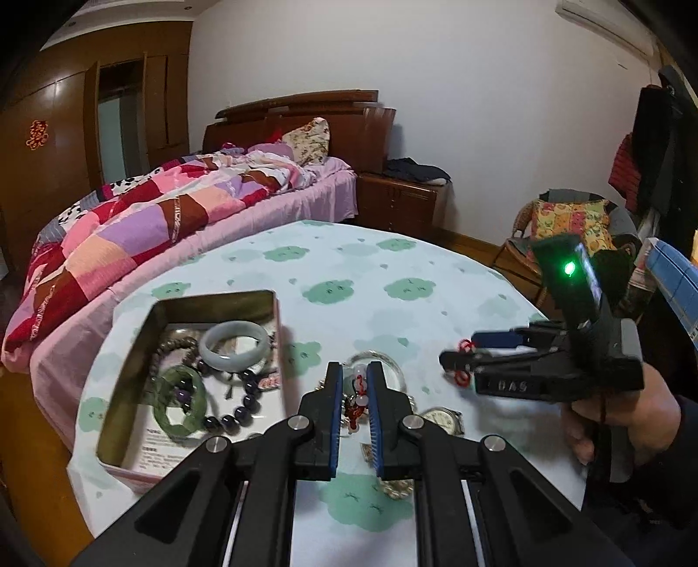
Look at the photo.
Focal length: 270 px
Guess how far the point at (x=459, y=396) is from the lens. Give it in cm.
About 22.2 cm
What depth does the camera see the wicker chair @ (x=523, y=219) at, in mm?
About 1032 mm
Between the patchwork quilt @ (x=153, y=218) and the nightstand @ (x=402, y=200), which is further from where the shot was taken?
The nightstand
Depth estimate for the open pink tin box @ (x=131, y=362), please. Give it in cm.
About 17.7 cm
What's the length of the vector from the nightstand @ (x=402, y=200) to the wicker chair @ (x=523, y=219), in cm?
About 73.4 cm
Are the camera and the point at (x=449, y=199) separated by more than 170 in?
No
